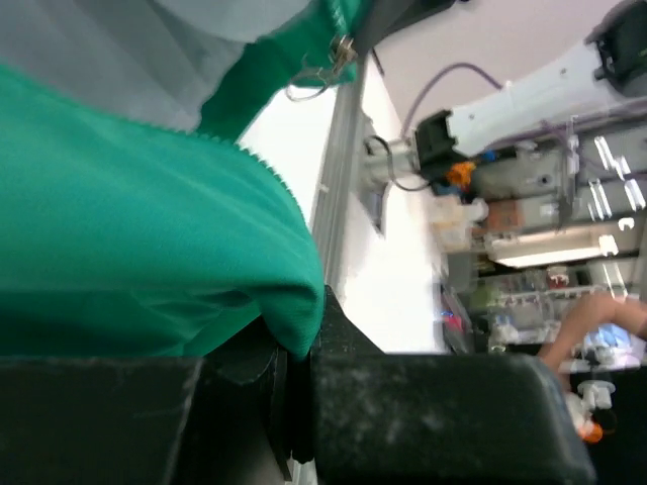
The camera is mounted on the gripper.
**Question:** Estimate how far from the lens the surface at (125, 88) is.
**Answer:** 0.259m

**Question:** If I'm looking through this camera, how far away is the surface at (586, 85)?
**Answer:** 0.457m

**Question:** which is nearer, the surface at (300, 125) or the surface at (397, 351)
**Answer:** the surface at (300, 125)

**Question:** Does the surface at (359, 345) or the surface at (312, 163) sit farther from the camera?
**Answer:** the surface at (312, 163)

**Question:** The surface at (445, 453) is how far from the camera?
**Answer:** 0.030m

